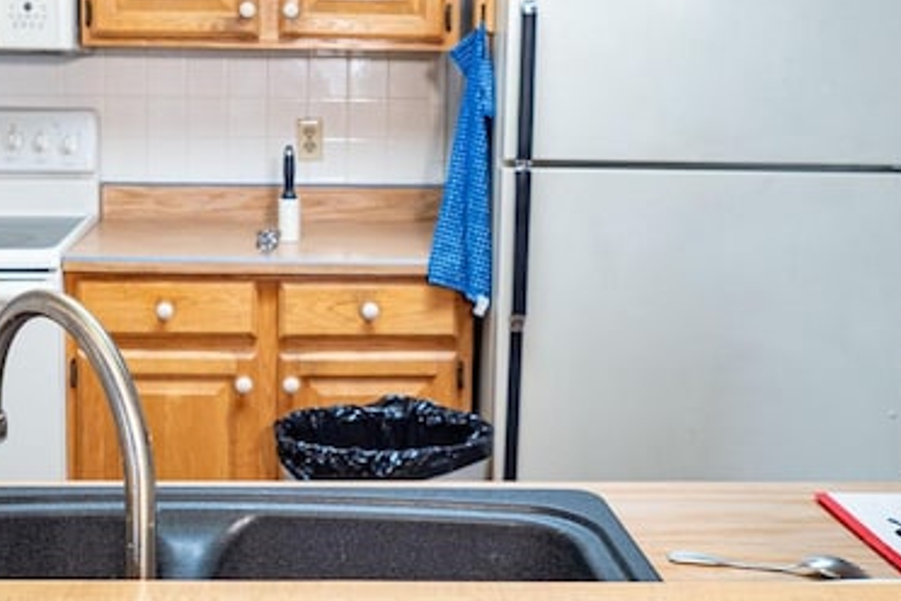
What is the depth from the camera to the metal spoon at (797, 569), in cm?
91.9
